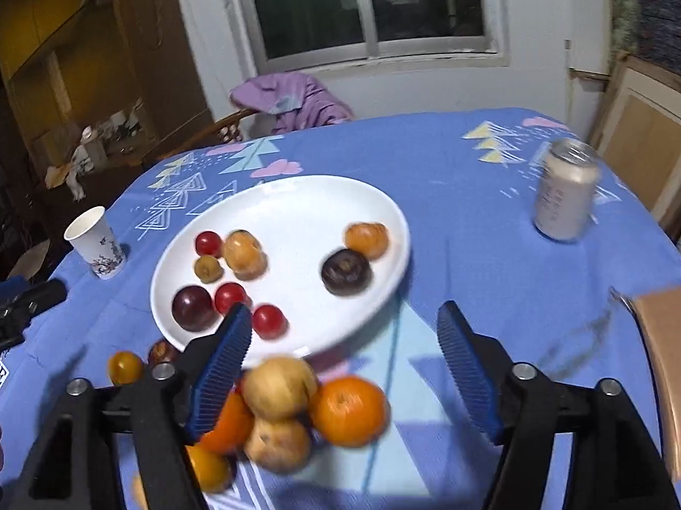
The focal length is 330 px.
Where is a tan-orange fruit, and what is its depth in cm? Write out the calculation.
Location: (242, 252)
Endpoints: (230, 233), (258, 277)
Size in the image = sqrt((258 - 230)**2 + (277 - 233)**2) = 52 px
Actual size ~ 5.0 cm
Depth = focal length * actual size / size in the image = 330 * 5.0 / 52 = 31.7 cm
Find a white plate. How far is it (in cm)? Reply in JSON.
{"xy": [302, 211], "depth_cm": 37.9}
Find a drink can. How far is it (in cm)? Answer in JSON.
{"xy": [565, 198], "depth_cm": 25.1}
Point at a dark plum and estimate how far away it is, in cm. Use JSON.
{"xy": [194, 308], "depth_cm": 24.7}
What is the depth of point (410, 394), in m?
0.198
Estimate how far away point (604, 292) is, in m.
0.215
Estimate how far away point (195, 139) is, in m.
1.083
